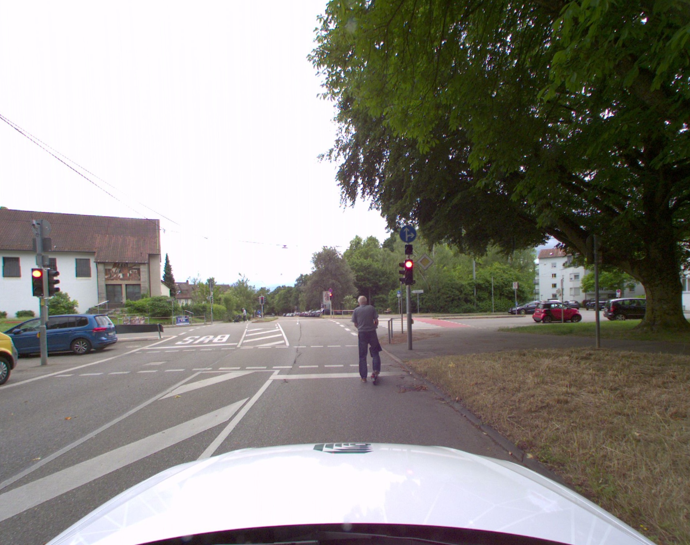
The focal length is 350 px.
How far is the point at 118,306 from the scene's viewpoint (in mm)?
39933

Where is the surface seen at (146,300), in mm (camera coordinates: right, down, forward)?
(-22022, 3179, 38476)

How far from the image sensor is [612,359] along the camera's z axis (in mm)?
6765

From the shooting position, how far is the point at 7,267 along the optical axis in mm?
38554

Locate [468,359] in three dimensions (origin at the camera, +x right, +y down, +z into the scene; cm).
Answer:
(273, 192, 773)

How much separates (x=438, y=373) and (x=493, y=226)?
11.3 meters

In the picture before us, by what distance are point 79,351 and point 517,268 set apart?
48.4 meters

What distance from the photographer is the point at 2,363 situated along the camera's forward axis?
25.7ft

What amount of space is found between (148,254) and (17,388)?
135 ft

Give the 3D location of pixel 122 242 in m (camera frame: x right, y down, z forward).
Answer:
(-28.37, -3.69, 44.75)

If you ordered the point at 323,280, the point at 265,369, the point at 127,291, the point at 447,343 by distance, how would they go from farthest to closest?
the point at 323,280
the point at 127,291
the point at 447,343
the point at 265,369

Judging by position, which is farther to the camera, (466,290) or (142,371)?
(466,290)

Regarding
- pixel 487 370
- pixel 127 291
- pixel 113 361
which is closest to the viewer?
pixel 487 370

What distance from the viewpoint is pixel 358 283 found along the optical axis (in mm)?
61237

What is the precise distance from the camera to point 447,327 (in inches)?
917

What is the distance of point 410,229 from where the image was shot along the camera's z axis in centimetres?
1237

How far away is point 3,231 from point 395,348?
49962mm

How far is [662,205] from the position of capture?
40.5ft

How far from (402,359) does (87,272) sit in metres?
45.9

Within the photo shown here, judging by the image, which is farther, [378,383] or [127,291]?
[127,291]

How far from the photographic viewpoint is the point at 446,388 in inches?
232

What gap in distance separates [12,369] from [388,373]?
8.98 m

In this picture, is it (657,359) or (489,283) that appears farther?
(489,283)
